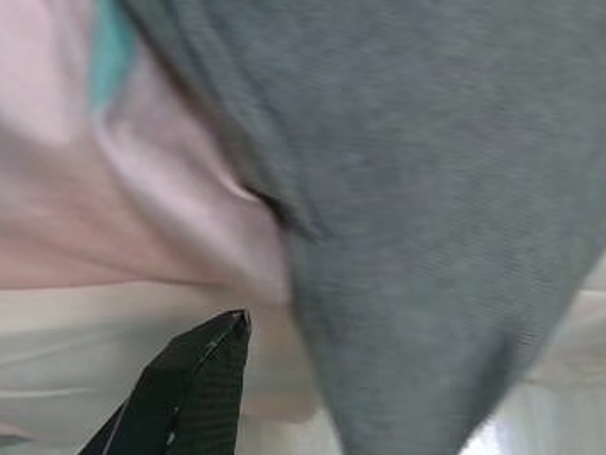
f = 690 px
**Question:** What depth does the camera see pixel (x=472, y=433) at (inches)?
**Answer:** 7.2 inches

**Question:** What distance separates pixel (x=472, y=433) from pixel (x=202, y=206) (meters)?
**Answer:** 0.098 meters

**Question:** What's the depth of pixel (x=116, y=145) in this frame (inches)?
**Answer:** 7.5 inches

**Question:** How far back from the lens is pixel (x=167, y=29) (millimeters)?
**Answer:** 166 millimeters

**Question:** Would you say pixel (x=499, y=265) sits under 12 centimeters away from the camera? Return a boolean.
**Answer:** false

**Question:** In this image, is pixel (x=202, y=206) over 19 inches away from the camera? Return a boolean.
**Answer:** false

